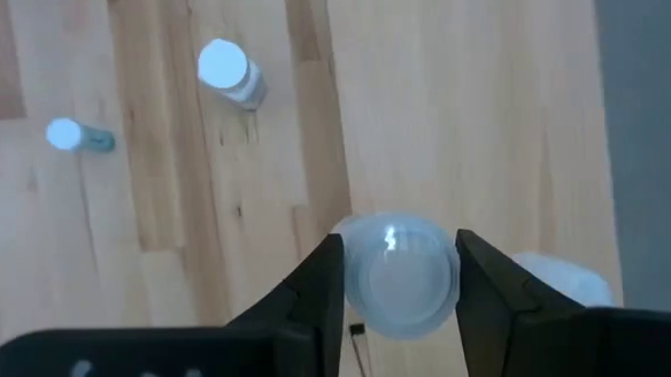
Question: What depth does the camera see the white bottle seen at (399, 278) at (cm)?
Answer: 9.4 cm

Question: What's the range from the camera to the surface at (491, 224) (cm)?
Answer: 26.0 cm

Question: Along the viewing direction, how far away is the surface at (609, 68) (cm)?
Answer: 122.7 cm

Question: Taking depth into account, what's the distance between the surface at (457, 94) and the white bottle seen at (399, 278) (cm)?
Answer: 19.8 cm

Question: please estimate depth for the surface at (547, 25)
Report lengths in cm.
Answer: 26.0 cm

